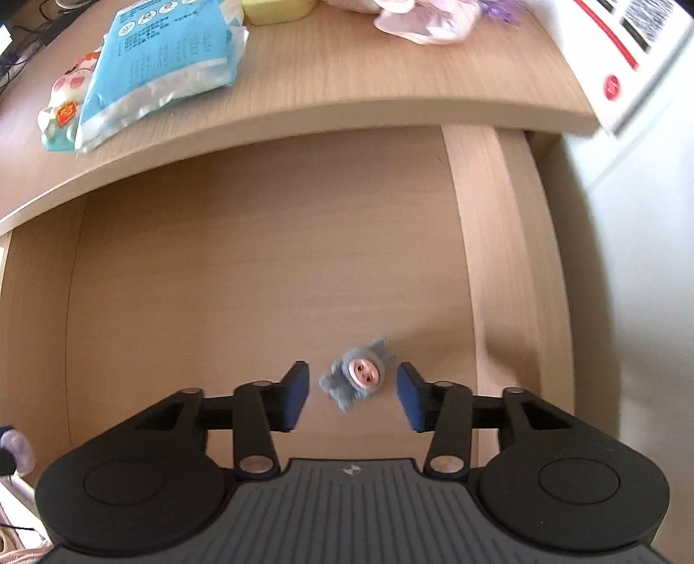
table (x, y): (347, 78)
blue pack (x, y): (165, 60)
